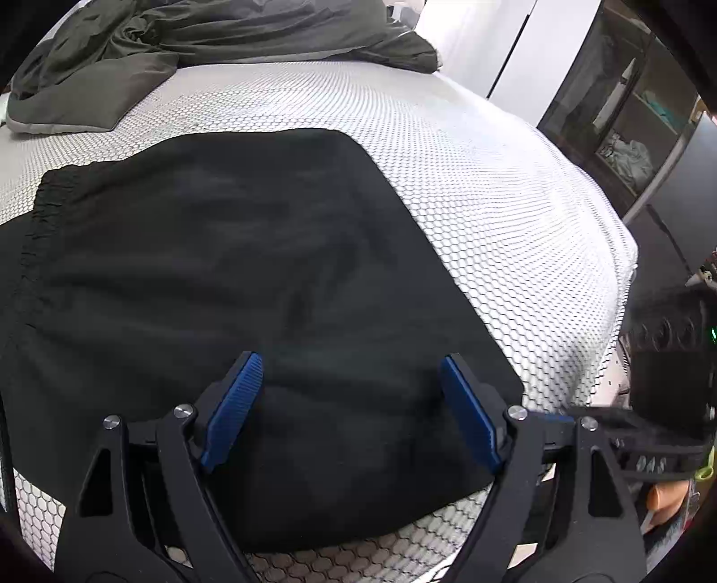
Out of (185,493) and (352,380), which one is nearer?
(185,493)

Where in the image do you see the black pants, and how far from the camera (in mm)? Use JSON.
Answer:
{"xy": [214, 286], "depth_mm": 136}

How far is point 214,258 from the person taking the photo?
0.141 metres

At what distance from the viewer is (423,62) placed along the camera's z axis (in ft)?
3.018

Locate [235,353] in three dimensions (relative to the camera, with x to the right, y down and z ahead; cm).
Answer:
(-5.5, 3.2, 12.2)

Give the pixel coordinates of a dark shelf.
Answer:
(628,111)

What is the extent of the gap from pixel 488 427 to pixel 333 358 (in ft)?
0.261

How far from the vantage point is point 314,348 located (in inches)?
5.16

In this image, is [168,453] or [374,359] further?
[374,359]

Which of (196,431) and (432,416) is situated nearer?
(196,431)

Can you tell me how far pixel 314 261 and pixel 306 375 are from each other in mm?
65

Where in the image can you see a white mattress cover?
(471, 178)

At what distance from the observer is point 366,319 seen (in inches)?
5.57

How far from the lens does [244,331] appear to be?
0.130m

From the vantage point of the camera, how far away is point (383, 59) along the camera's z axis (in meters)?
0.843

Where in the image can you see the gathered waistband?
(36, 232)

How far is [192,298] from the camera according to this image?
0.132 m

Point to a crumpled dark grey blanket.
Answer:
[179, 40]

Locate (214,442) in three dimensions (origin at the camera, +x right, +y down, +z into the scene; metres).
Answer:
(-0.038, 0.044, 0.062)

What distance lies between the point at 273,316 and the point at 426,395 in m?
0.087

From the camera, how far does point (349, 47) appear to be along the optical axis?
72.8 cm

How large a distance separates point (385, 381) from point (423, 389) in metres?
0.021
